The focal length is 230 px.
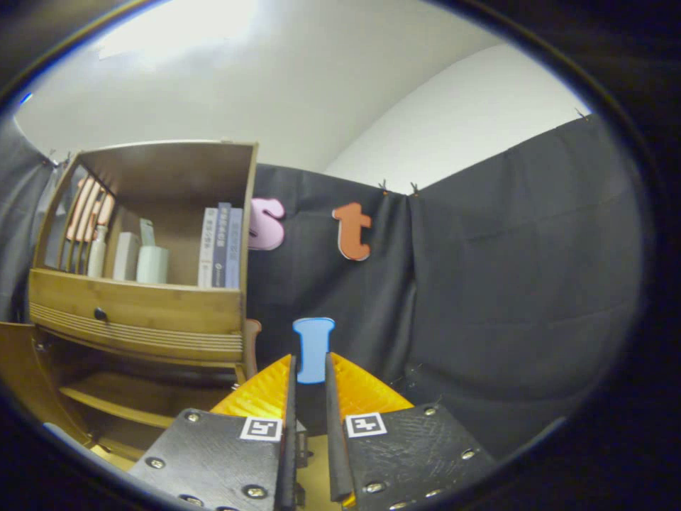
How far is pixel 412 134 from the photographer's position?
1280mm

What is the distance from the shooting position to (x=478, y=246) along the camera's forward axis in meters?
0.736

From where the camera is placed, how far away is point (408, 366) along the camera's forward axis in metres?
0.857

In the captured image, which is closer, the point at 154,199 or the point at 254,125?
the point at 154,199

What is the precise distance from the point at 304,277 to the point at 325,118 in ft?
6.203

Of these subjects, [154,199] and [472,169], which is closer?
[154,199]

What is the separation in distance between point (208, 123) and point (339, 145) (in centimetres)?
140.5

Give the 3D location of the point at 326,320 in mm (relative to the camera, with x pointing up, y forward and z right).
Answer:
(-270, 803, -46)

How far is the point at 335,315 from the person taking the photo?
2.723ft

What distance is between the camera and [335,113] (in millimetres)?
1772

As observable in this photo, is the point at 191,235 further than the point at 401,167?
No

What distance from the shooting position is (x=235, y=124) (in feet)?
5.468

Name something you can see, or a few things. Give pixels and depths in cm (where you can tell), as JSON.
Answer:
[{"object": "cabinet", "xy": [133, 319], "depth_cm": 24.8}, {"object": "inner shelf", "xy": [133, 404]}]

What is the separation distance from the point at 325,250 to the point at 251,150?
511 millimetres

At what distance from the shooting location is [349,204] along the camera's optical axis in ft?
3.328

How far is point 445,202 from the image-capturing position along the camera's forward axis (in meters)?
0.900

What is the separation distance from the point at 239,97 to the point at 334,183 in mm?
1440

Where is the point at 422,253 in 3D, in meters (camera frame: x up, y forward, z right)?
(0.014, 0.969, 0.368)
